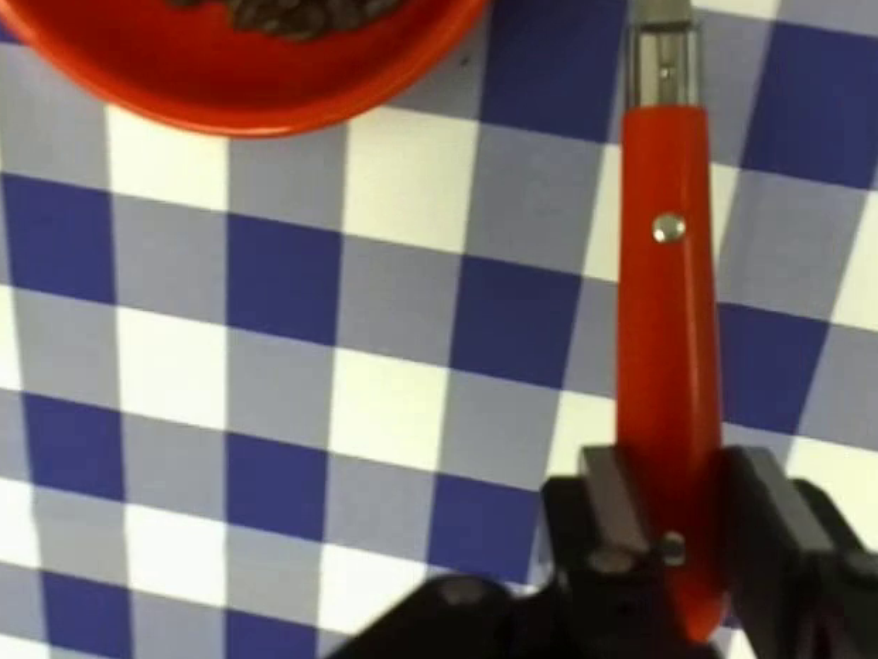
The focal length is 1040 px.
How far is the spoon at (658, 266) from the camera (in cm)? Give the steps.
Physical span ≈ 1.5 cm
Edge pixels: (618, 266), (714, 266)
Span in the image = 714 − 618 = 96 px
Distance from the camera = focal length × physical span / span in the image = 1040 × 1.5 / 96 = 16.2 cm
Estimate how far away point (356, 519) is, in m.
0.398
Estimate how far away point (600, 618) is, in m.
0.117
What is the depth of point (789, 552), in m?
0.134
